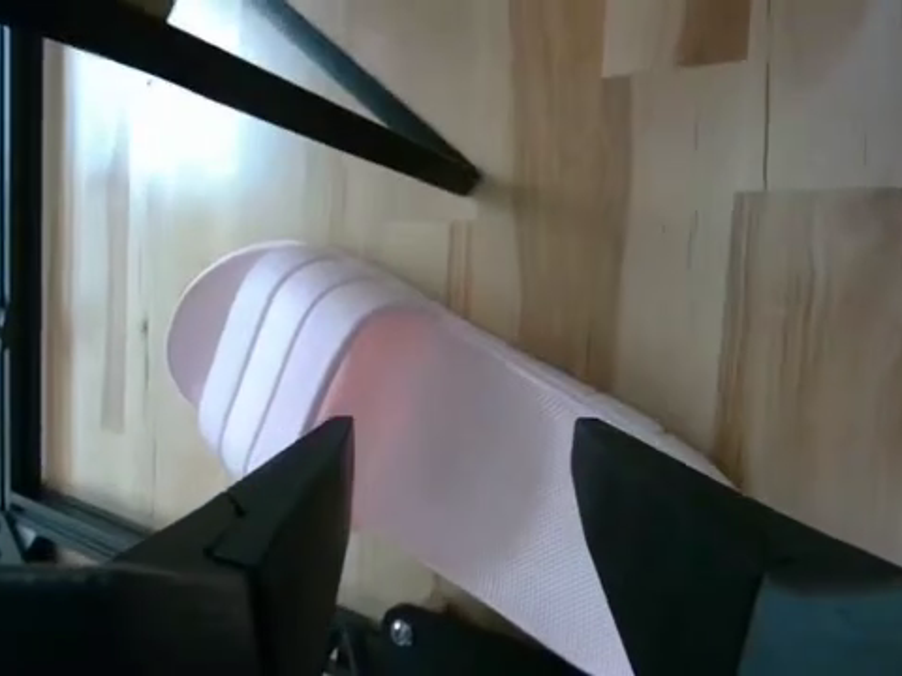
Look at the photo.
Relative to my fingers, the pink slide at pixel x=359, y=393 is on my left.
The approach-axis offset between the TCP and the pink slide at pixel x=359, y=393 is 9cm.
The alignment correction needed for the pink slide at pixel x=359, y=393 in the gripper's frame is 3cm left and 3cm down.
